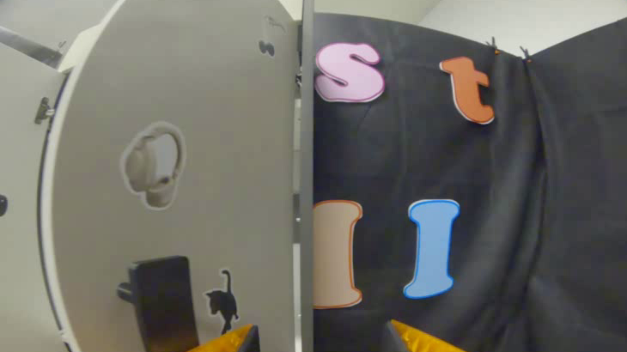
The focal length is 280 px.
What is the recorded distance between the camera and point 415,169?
740 mm

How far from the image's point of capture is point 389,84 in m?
0.761

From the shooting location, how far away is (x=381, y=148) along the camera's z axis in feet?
2.423

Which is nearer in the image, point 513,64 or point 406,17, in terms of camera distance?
point 513,64

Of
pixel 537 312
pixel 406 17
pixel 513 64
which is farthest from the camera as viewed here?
pixel 406 17

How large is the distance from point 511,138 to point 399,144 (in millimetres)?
441

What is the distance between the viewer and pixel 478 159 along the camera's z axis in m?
0.756

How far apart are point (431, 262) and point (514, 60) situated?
3.260 ft

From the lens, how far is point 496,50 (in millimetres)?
834

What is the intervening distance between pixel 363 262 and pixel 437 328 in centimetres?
39.0

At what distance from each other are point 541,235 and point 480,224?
0.937 feet

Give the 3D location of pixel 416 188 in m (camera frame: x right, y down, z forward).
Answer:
(0.289, 0.034, 0.736)

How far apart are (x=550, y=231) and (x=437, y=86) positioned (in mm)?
678

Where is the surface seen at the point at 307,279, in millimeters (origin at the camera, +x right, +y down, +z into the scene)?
(-8, 140, 307)

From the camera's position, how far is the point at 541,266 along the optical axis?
66.4 cm

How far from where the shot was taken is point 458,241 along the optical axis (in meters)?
0.729

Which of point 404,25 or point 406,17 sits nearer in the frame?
point 404,25

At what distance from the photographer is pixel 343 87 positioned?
0.750 metres

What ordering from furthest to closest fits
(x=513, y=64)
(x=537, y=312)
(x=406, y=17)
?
(x=406, y=17), (x=513, y=64), (x=537, y=312)

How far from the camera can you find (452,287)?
0.715 meters

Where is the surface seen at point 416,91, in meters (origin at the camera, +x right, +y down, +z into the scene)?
(0.308, -0.302, 0.765)

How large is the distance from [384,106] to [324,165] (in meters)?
0.262

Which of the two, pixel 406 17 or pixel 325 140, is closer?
pixel 325 140
